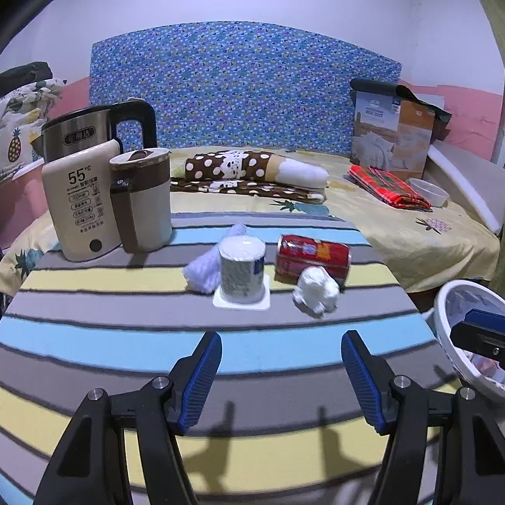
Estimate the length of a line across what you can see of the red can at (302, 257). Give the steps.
Real size: about 8.4 cm
Opposite edges: (276, 253), (349, 266)
Size in pixels = sqrt((349 - 276)^2 + (266 - 253)^2) = 74 px
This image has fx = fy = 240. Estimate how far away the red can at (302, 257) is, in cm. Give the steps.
Depth = focal length * real size / size in pixels = 240 * 8.4 / 74 = 27.2 cm
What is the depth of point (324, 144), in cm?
133.2
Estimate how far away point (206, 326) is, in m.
0.222
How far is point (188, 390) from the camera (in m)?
0.073
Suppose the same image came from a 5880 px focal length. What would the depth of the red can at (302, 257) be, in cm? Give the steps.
Depth = focal length * real size / size in pixels = 5880 * 8.4 / 74 = 667.5 cm
